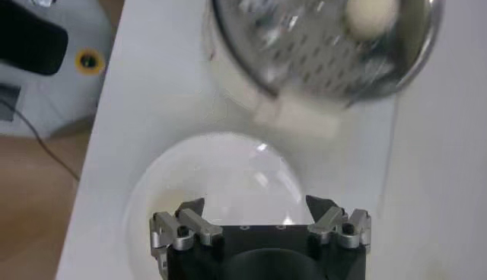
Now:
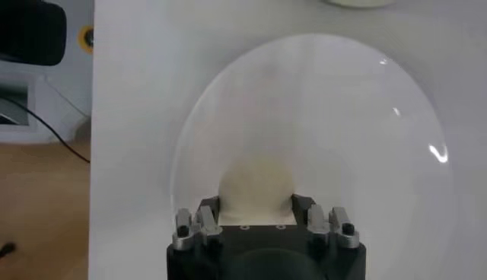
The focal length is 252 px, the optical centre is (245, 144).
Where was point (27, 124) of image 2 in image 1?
[11, 120]
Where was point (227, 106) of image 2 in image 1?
[172, 166]
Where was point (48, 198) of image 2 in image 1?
[11, 185]
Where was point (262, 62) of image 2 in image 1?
[197, 143]
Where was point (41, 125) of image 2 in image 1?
[23, 123]
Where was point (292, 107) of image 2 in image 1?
[213, 170]
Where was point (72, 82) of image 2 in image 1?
[61, 93]
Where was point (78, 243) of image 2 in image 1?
[31, 232]
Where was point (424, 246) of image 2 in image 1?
hidden
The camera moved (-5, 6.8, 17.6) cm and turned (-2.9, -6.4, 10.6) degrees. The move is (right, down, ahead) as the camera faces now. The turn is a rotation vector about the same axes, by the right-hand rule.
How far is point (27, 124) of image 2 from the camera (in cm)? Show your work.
Match in image 1: (11, 120)
Lens distortion: small
Without the rotation = (11, 120) rotated by (2.9, 6.4, -10.6) degrees = (57, 147)
Disparity in x = 57 - 27 = 30 px
Pixels from centre = 57 - 245 = -188 px
Depth = (focal length × move right - pixels from centre × move ahead) / disparity = (252 × (-5) - (-188) × 17.6) / 30 = (-1260 - (-3308.8)) / 30 = 2048.8 / 30 = 68.3 cm
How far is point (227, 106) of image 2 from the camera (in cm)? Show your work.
Match in image 1: (172, 166)
Lens distortion: small
Without the rotation = (172, 166) rotated by (2.9, 6.4, -10.6) degrees = (206, 163)
Disparity in y = 163 - 106 = 57 px
Pixels from centre = 163 - 144 = 19 px
Depth = (focal length × move down - pixels from centre × move ahead) / disparity = (252 × 6.8 - 19 × 17.6) / 57 = (1713.6 - 334.4) / 57 = 1379.2 / 57 = 24.2 cm
